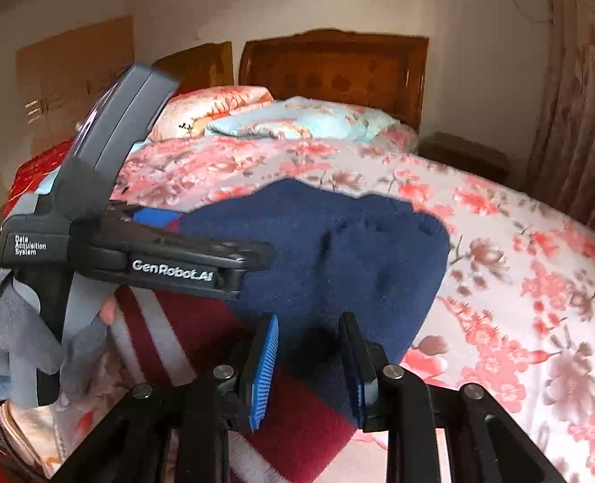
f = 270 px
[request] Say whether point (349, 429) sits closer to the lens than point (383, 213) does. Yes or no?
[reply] yes
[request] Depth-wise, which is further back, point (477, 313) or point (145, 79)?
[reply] Point (477, 313), I'd say.
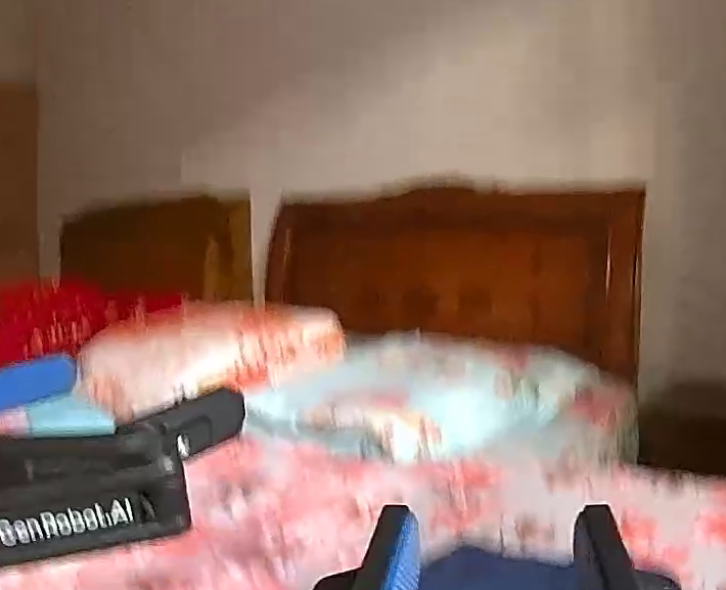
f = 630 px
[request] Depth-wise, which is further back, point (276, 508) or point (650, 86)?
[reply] Point (650, 86), I'd say.
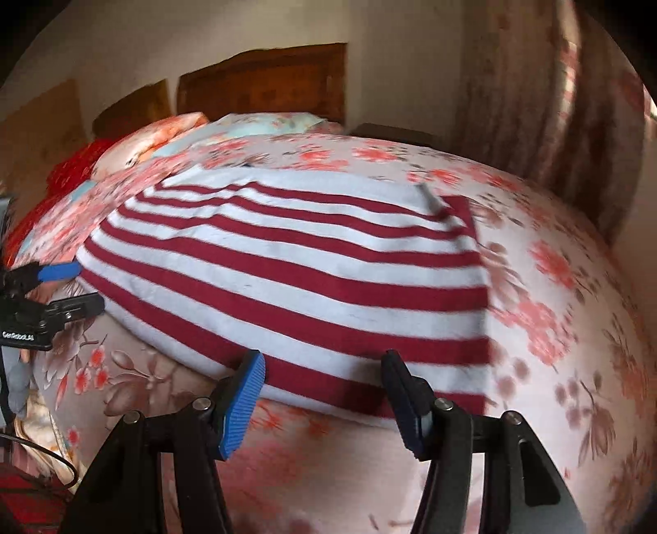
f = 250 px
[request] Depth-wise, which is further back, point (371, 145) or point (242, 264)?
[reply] Point (371, 145), I'd say.
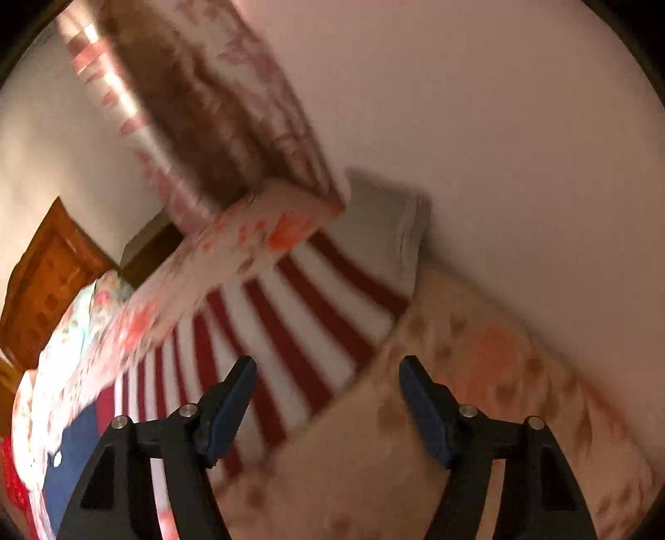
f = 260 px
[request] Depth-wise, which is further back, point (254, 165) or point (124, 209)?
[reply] Point (124, 209), I'd say.
